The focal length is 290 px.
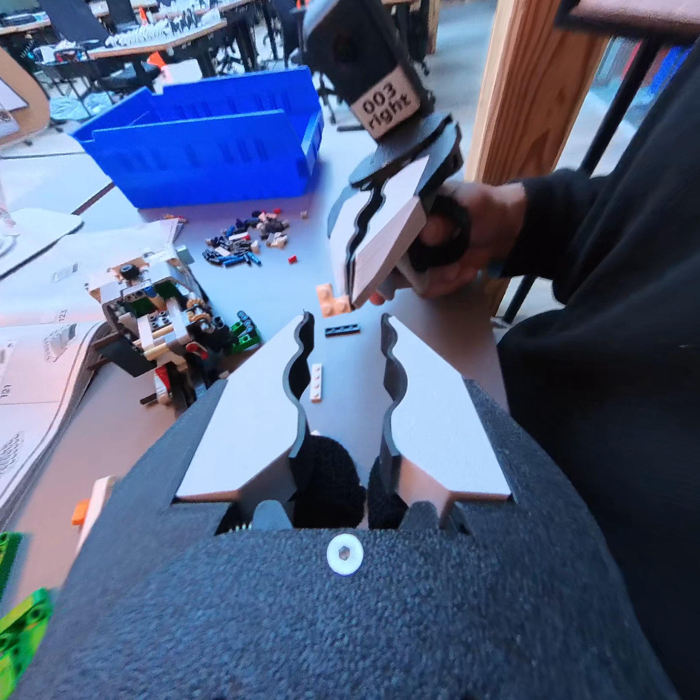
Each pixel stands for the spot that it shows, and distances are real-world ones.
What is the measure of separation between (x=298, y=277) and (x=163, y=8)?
15.012ft

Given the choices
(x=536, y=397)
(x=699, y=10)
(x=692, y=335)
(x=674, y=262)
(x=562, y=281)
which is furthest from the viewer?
(x=699, y=10)

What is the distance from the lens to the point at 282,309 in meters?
0.29

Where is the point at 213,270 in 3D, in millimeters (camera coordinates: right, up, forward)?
(-158, 92, 340)

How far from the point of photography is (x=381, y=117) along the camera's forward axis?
0.685 ft

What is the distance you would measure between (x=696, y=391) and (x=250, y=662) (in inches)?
6.77

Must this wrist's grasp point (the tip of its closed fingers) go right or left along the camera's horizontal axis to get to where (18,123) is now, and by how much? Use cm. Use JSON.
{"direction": "left", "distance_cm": 39.4}

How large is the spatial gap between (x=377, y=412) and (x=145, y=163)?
17.73 inches

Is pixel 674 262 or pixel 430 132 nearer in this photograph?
pixel 674 262

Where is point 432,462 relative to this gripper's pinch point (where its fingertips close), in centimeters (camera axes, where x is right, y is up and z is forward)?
(2.0, -4.1, -8.3)

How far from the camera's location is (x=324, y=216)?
1.271ft

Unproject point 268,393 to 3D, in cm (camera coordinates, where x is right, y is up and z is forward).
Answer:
(-2.5, -1.3, 8.9)

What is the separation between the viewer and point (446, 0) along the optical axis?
4.66m

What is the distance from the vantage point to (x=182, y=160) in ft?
1.27

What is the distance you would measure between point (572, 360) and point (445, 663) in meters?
0.19

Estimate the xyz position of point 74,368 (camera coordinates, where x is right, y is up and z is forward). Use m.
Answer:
(-0.235, -0.015, 0.251)

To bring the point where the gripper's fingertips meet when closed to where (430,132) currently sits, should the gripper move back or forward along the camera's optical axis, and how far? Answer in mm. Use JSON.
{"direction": "forward", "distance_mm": 26}

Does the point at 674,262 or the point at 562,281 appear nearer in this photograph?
the point at 674,262

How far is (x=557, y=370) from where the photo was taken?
190 millimetres

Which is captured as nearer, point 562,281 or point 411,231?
point 411,231

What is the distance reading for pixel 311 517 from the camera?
6.84 inches

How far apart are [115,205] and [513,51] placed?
0.75 metres

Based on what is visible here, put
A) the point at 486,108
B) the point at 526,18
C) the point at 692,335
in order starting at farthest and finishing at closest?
the point at 486,108 > the point at 526,18 > the point at 692,335

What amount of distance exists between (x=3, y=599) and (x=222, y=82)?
650 millimetres

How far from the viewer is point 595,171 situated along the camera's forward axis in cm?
169.9

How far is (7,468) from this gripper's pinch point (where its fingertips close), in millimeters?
273

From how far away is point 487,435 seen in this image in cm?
7.6
